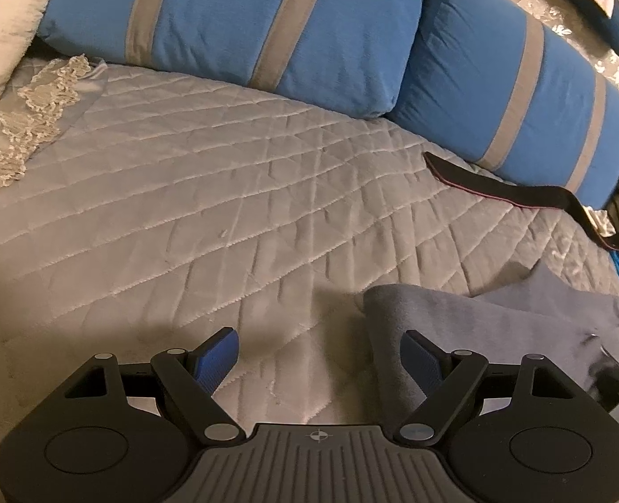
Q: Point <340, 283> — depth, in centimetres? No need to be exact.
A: 26 cm.
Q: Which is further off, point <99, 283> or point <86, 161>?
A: Point <86, 161>.
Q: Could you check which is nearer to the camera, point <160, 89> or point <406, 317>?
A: Point <406, 317>.
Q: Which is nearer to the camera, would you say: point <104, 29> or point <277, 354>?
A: Point <277, 354>.
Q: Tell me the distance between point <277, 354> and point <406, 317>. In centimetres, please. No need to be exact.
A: 8 cm.
